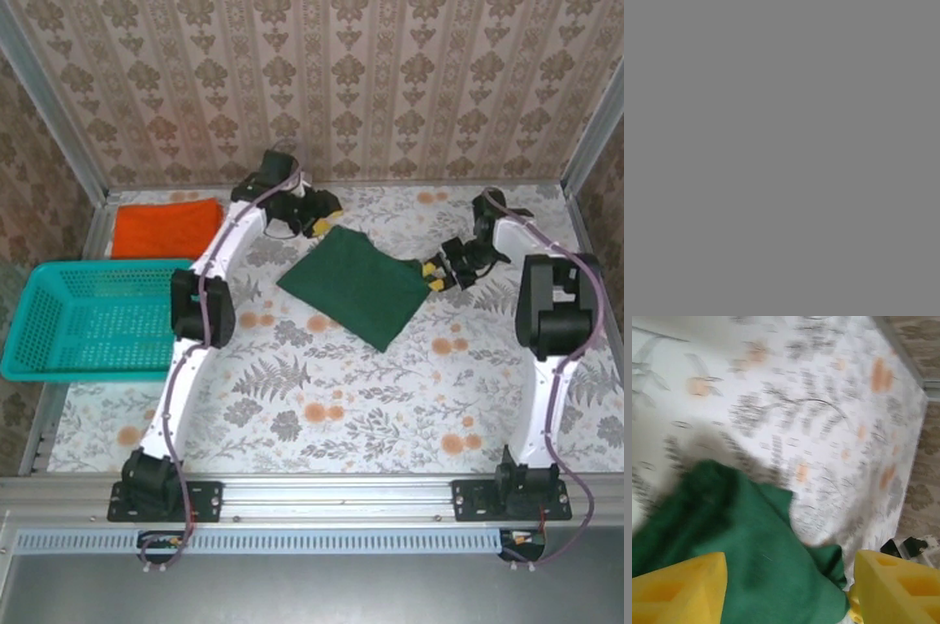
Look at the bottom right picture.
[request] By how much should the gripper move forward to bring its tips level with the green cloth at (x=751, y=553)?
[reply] ~2 centimeters
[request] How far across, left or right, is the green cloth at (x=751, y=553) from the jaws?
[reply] 2 centimeters left
